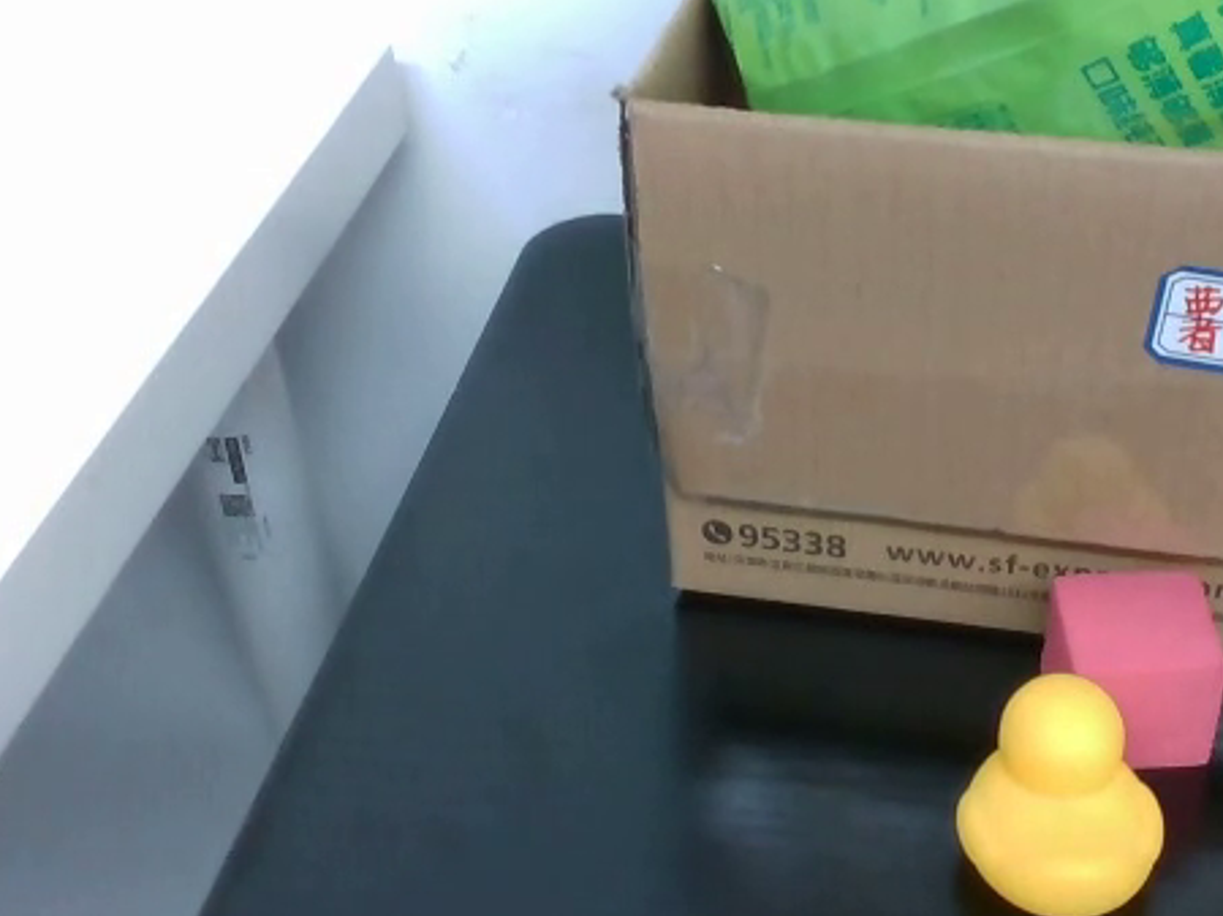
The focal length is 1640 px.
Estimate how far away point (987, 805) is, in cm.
37.5
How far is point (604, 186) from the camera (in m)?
0.603
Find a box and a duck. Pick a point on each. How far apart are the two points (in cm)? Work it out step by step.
Box: pixel (960, 365), depth ~ 37.6 cm
Duck: pixel (1058, 824), depth ~ 36.5 cm
Offset in the image plane ~ 10.5 cm
Depth offset = 37.6 - 36.5 = 1.1 cm
Distance = sqrt(offset in the image plane**2 + depth offset**2) = sqrt(10.5**2 + 1.1**2) = 10.6 cm
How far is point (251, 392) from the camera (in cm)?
58.5
